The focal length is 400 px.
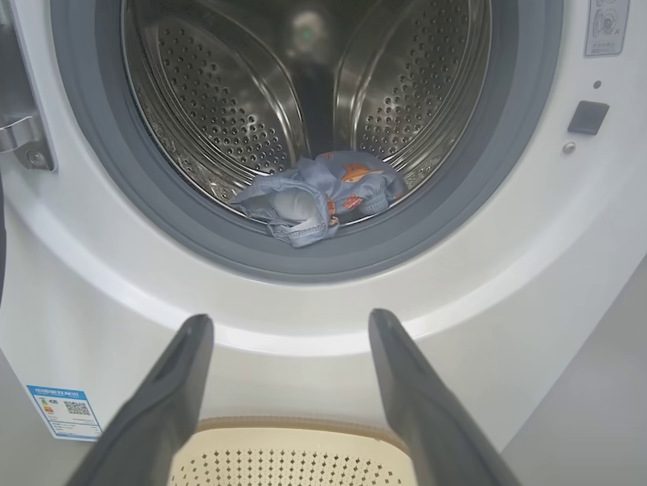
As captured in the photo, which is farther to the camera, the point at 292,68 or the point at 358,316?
the point at 292,68

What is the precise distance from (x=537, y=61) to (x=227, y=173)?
1.637 ft

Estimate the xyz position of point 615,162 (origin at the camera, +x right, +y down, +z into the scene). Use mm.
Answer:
(206, -57, 283)

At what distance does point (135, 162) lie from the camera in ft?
0.93

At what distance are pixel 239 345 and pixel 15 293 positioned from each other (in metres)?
0.20

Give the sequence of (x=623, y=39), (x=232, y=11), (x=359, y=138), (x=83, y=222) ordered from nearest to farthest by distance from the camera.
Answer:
(x=623, y=39), (x=83, y=222), (x=232, y=11), (x=359, y=138)

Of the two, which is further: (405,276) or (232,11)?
(232,11)

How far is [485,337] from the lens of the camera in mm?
362

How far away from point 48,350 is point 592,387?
80.7cm

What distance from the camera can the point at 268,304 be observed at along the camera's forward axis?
0.36 m

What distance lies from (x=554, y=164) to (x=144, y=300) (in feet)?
1.15

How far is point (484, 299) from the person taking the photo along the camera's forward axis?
1.141ft

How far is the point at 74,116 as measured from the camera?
260 mm

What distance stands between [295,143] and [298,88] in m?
0.09

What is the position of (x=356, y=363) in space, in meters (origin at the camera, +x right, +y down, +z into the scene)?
(0.031, 0.114, 0.374)

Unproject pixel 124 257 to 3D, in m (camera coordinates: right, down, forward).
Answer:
(-0.171, 0.013, 0.325)

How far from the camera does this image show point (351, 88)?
581 millimetres

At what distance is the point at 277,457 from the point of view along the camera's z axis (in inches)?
16.42

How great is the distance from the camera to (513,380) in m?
0.39

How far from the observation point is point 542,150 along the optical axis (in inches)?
11.40

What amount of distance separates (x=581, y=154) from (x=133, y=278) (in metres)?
0.37

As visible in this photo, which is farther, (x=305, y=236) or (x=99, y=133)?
(x=305, y=236)

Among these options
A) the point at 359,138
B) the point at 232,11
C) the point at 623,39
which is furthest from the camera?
the point at 359,138
